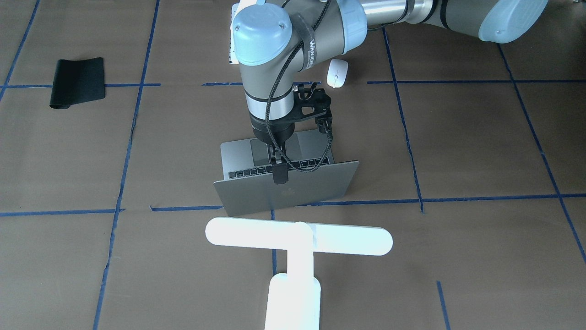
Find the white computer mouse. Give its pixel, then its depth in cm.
(338, 68), 100.7 cm
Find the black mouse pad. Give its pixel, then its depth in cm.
(79, 80), 97.0 cm
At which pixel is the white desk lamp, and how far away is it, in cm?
(293, 296), 42.3 cm
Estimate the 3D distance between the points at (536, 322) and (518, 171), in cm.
39.9
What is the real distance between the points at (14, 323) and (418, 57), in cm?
131.2
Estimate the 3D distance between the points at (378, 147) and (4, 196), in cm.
100.7
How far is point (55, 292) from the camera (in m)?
0.730
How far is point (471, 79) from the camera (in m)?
1.045
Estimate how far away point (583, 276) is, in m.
0.791
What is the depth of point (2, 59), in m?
0.982
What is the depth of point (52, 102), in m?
0.922
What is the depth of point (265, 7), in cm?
40.3
